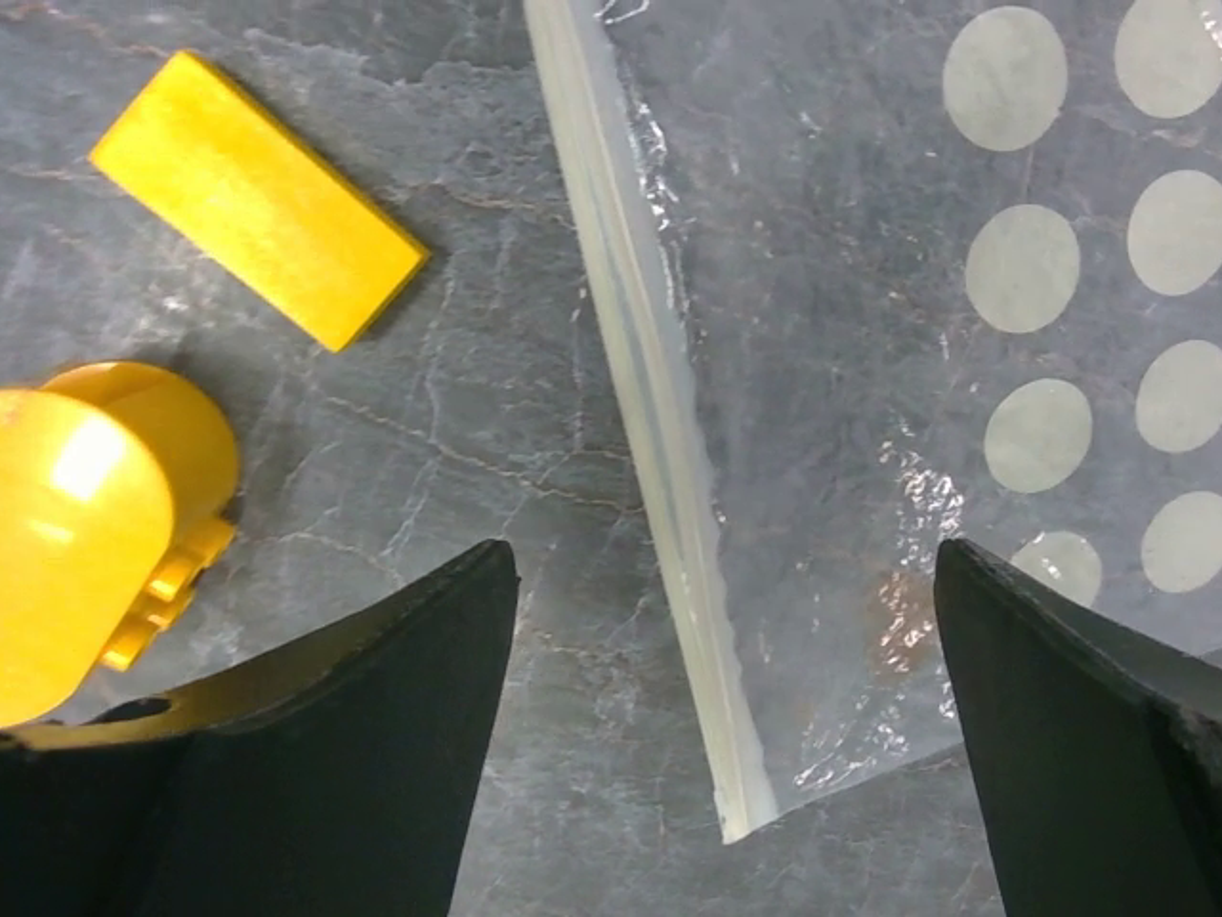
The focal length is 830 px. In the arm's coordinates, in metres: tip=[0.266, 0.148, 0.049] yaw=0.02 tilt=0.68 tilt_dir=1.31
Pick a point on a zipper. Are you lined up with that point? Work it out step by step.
Zipper: at (665, 383)
Spot straight below the gripper: (687, 493)
Error right in the image ≈ -0.004 m
Error up in the image ≈ 0.026 m
Image right, in the arm's axes = (cos(yaw), sin(yaw)) = (cos(0.02), sin(0.02)) = (1.000, 0.020)
Image up, in the arm's axes = (-sin(yaw), cos(yaw)) = (-0.020, 1.000)
Move = error right × image right + error up × image up = -0.004 × (1.000, 0.020) + 0.026 × (-0.020, 1.000) = (-0.005, 0.026) m
New position = tip + move = (0.266, 0.148) + (-0.005, 0.026) = (0.261, 0.174) m
Length of the move = √((-0.005)² + 0.026²) = 0.026 m
Lined up (within 0.02 m)? 0.026 ≥ 0.02, so no
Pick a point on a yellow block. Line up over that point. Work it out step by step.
Yellow block: at (252, 201)
Spot straight below the gripper: (687, 493)
Error right in the image ≈ -0.080 m
Error up in the image ≈ 0.063 m
Image right, in the arm's axes = (cos(yaw), sin(yaw)) = (cos(0.02), sin(0.02)) = (1.000, 0.020)
Image up, in the arm's axes = (-sin(yaw), cos(yaw)) = (-0.020, 1.000)
Move = error right × image right + error up × image up = -0.080 × (1.000, 0.020) + 0.063 × (-0.020, 1.000) = (-0.081, 0.061) m
New position = tip + move = (0.266, 0.148) + (-0.081, 0.061) = (0.185, 0.209) m
Length of the move = √((-0.081)² + 0.061²) = 0.101 m
Lined up before moving (within 0.02 m)? 0.101 ≥ 0.02, so no
